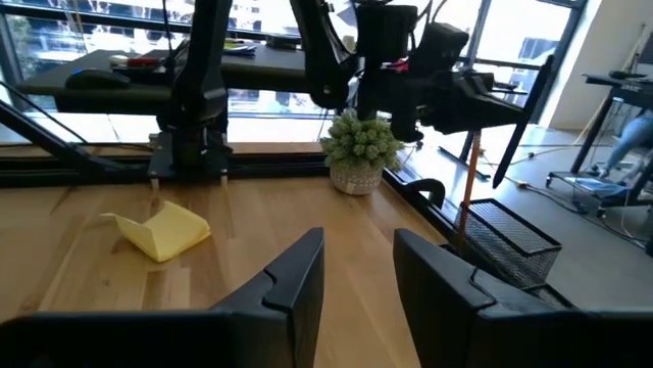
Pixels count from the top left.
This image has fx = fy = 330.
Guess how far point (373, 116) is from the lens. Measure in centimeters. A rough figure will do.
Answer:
53
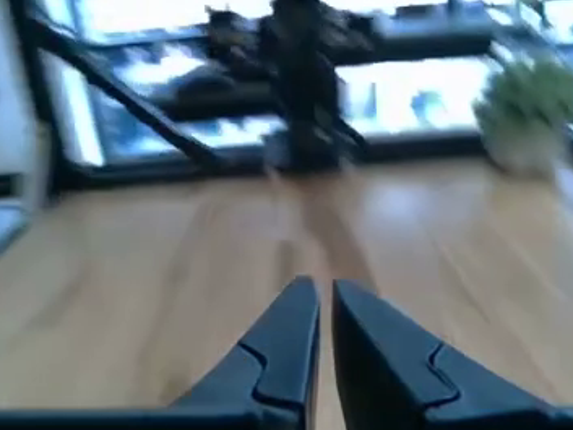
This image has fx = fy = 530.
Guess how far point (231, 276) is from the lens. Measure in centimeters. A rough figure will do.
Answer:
49
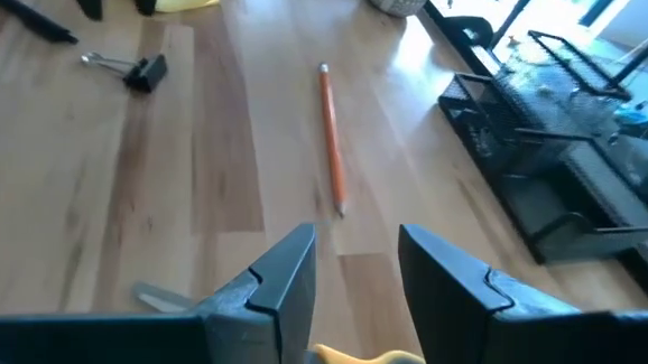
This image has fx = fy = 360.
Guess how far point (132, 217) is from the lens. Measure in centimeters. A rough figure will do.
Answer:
21
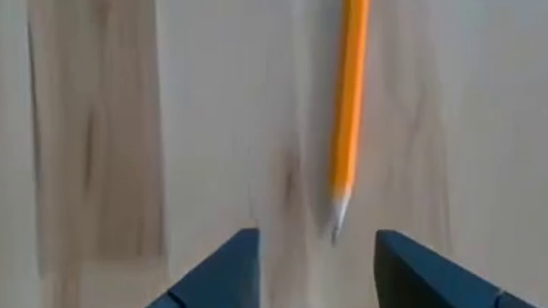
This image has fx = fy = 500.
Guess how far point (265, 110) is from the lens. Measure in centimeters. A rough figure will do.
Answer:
16
